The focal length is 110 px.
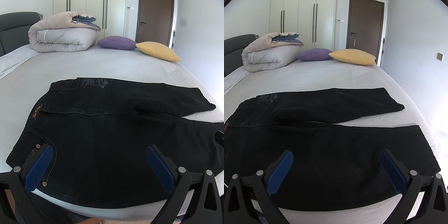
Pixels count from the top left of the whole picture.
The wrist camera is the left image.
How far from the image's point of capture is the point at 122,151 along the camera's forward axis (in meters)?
0.232

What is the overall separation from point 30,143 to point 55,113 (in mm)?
113

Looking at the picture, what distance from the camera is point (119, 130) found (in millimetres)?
272

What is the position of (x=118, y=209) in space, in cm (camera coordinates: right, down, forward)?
(1.8, 17.1, 14.3)

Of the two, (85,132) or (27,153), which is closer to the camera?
(27,153)

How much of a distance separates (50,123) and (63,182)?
158 millimetres

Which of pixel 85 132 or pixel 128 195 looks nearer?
pixel 128 195

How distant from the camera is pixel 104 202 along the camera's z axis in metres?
0.148

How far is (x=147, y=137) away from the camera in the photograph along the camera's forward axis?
10.25 inches

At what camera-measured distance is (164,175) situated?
0.065 m

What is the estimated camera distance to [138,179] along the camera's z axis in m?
0.182

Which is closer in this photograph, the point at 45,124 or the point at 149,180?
the point at 149,180

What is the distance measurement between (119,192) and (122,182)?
0.020 metres

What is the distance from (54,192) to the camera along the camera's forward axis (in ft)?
0.477

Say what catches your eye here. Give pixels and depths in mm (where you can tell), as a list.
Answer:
- purple cushion (117,42): 838 mm
- yellow cushion (158,50)
- bed (84,67)
- rolled duvet (62,35): 675 mm

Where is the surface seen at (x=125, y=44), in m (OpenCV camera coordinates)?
(0.131, -0.577, 0.847)

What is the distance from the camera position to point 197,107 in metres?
0.368

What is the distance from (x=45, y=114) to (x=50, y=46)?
82.6 cm
